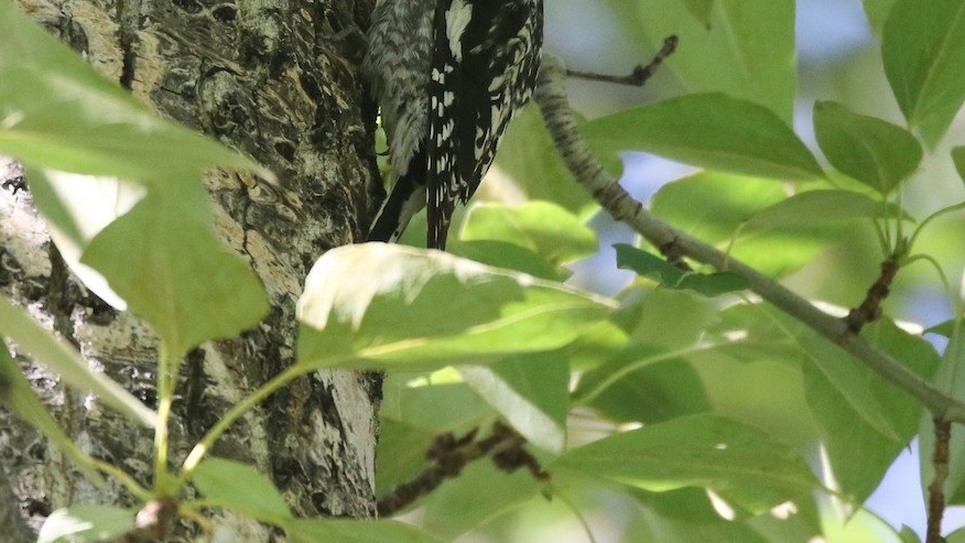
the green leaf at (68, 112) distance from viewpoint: 91.7 centimeters.
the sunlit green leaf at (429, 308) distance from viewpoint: 102.3 centimeters.
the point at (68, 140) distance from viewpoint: 92.1 centimeters.
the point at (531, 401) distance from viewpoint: 148.3 centimeters.
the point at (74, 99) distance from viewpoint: 91.5 centimeters.
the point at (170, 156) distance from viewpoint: 90.6 centimeters.
